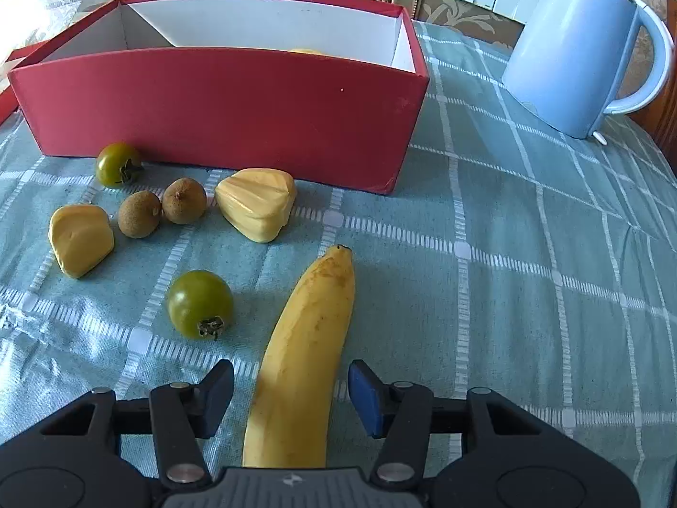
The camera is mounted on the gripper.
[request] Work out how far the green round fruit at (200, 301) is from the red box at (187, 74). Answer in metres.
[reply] 0.13
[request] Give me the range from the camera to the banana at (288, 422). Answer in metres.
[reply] 0.14
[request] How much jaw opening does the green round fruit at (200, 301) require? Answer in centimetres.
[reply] 3
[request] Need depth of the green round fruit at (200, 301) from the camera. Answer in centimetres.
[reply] 17
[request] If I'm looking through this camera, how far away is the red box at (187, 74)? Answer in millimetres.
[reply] 180
